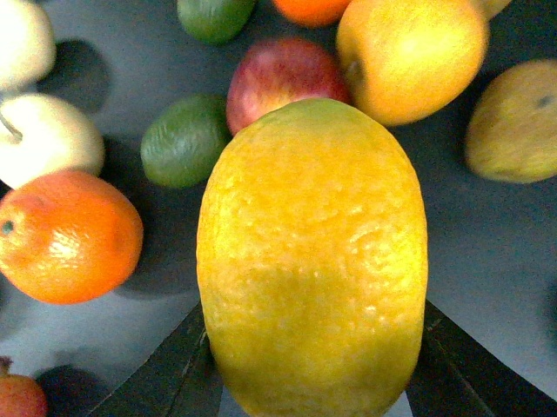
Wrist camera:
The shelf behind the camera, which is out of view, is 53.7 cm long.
depth of the point at pixel column 496, row 270
[centimeters] Answer in JSON.
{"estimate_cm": 21.7}
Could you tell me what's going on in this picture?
A gripper is around or just above a large yellow oval fruit, with other colourful fruit-like objects scattered on a dark grey surface.
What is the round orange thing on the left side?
An orange fruit, possibly a toy one
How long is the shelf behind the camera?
The shelf is 53.7 cm long.
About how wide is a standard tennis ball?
A standard tennis ball is about 6.7 cm across.
depth check: the point at column 257, row 82 vs the point at column 163, row 344, which is farther
Answer in JSON.
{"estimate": "point at column 257, row 82"}
which of the point at column 494, row 367 and the point at column 30, row 274 does the camera see from farther away
Answer in JSON.
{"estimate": "point at column 30, row 274"}
